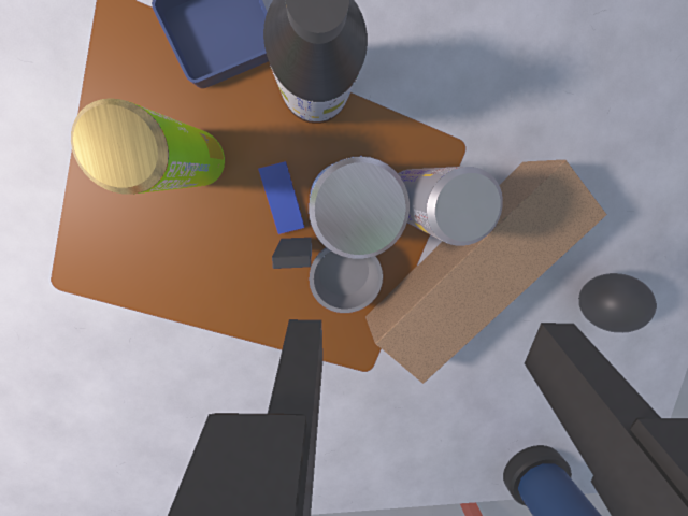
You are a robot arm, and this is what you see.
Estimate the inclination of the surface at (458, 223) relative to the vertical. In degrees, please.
90°
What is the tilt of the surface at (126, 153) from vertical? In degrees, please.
90°
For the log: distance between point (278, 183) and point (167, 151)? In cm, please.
13.5 cm
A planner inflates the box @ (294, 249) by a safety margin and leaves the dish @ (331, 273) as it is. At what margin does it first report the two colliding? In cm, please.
0.7 cm
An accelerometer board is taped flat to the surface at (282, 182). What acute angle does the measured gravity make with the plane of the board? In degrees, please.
90°
